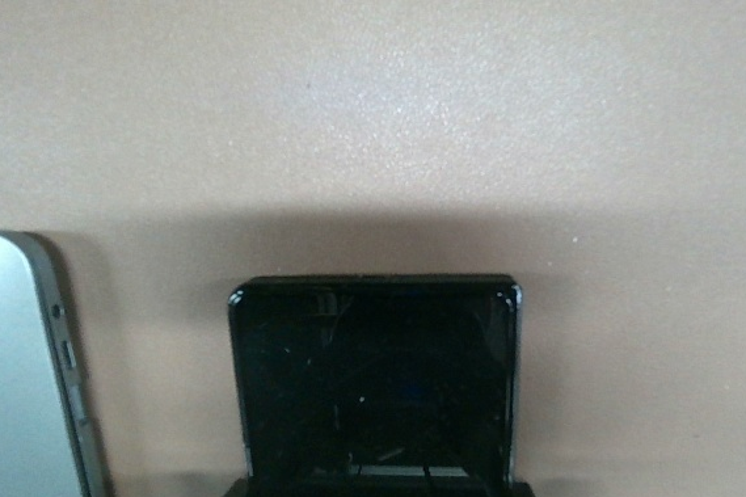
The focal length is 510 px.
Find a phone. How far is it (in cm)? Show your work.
Position in the image: (378, 380)
Edges: (247, 453), (511, 451)
Size in pixels = √((511 − 247)² + (453 − 451)²) = 264 px
Actual size ≈ 7.1 cm
Depth = focal length × actual size ÷ size in pixels = 510 × 7.1 ÷ 264 = 13.7 cm
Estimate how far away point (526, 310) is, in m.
0.14
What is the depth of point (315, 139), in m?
0.13
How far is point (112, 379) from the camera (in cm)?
14.4
